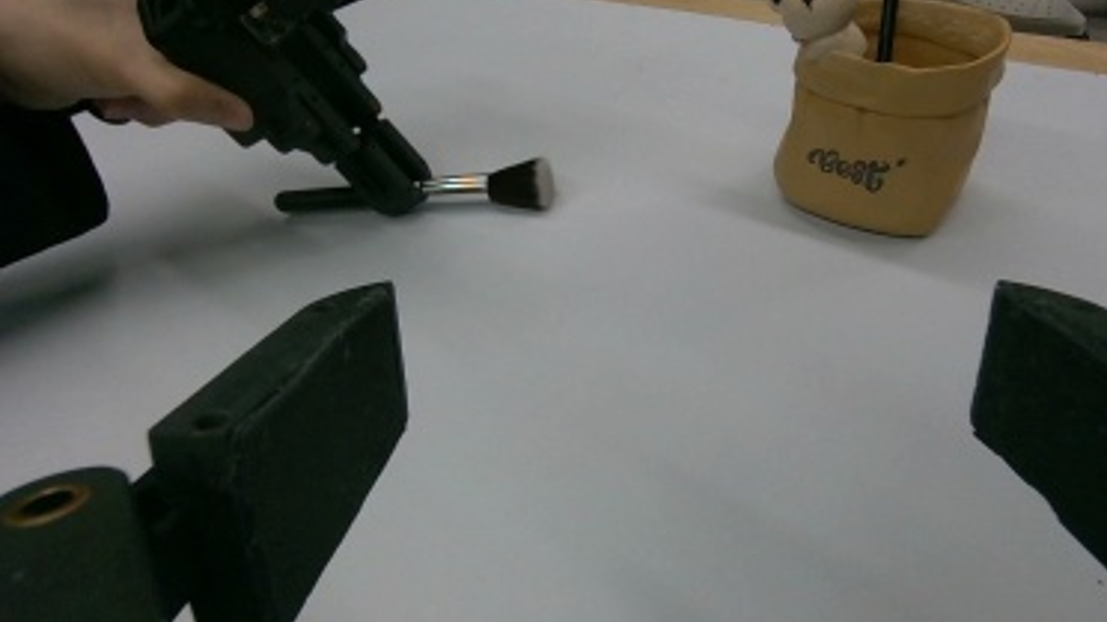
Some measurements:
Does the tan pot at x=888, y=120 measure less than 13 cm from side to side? yes
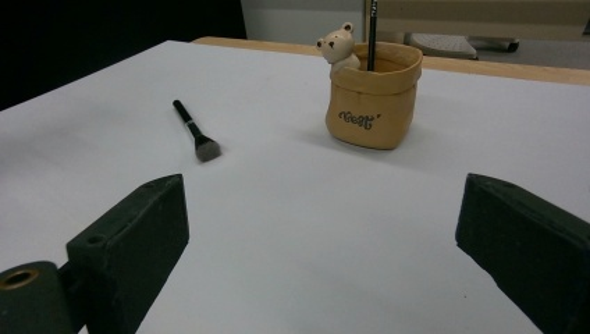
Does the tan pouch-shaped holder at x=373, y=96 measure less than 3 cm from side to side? no
